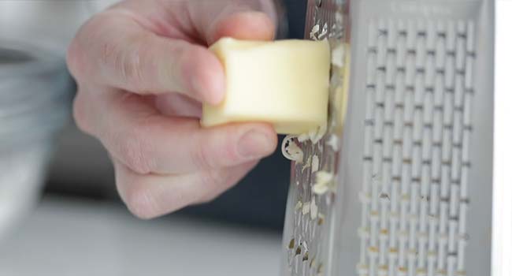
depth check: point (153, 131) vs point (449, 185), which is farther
point (153, 131)
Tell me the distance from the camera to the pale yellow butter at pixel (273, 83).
about 41.6 cm
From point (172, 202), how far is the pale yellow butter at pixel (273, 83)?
about 16.1 cm
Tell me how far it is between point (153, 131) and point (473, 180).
about 18.5 cm
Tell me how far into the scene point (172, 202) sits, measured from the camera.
about 55.9 cm
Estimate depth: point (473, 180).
about 39.6 cm
